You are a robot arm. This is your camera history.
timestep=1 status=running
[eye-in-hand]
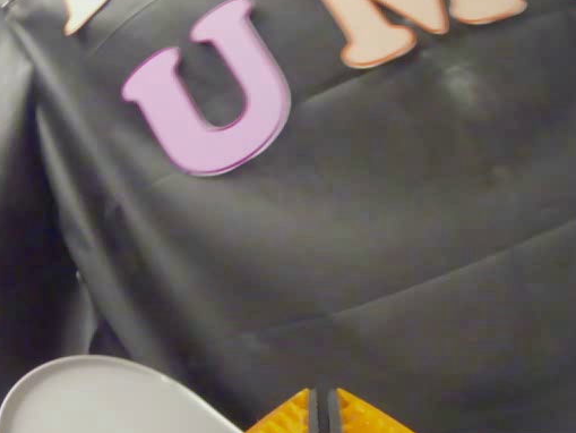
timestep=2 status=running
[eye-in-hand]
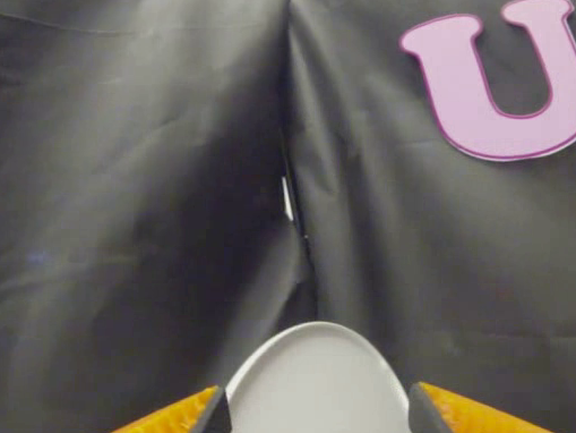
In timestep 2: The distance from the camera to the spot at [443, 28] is 510 mm.
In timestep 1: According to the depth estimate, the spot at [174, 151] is 619 mm from the camera.
